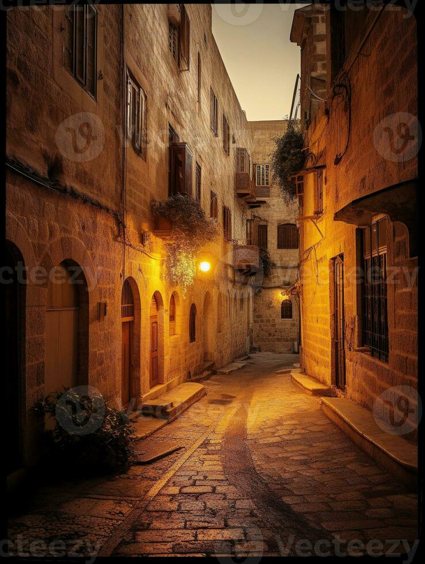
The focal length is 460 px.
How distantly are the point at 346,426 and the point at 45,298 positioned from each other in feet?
14.1

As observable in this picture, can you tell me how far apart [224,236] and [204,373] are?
670 cm

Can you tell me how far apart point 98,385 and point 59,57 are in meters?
4.54

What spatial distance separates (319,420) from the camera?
7207 millimetres

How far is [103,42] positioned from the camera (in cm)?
714

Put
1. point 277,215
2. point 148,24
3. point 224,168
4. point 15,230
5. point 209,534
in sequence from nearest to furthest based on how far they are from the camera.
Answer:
1. point 209,534
2. point 15,230
3. point 148,24
4. point 224,168
5. point 277,215

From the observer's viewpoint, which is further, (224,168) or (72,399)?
(224,168)

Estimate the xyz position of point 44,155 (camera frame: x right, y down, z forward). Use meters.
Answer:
(-1.95, -1.47, 5.30)

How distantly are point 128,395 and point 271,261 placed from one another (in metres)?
19.5

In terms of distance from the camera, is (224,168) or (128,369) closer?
(128,369)

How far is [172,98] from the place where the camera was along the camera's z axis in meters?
11.3

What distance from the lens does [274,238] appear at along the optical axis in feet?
90.6

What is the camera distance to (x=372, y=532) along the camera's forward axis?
3609mm

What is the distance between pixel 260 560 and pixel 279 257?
25.4 m

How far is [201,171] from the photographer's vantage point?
14.8 metres

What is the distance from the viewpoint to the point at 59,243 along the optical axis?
564 cm

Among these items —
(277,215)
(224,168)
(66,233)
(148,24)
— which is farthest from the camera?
(277,215)

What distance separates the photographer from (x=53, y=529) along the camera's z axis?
3.87m

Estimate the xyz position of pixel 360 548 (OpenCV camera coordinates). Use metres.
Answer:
(1.11, 2.00, 3.42)

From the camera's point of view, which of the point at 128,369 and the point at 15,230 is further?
the point at 128,369

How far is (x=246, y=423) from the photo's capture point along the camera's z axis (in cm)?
807

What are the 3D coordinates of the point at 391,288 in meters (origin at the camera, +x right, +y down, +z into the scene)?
(2.17, 0.08, 5.50)

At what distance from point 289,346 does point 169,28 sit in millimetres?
19463
